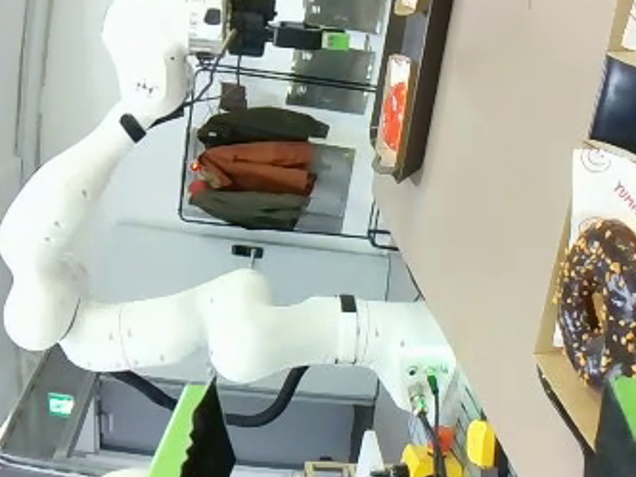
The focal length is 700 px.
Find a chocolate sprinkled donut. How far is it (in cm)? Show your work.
Position in the image: (606, 292)
Endpoints: (604, 221), (604, 376)
Size in pixels = 376 - 221 = 155 px
Real size ≈ 8.3 cm
Distance from the camera = focal length * real size / size in pixels = 700 * 8.3 / 155 = 37.5 cm
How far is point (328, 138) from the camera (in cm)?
414.9
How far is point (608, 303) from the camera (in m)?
0.342
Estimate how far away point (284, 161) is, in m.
4.040
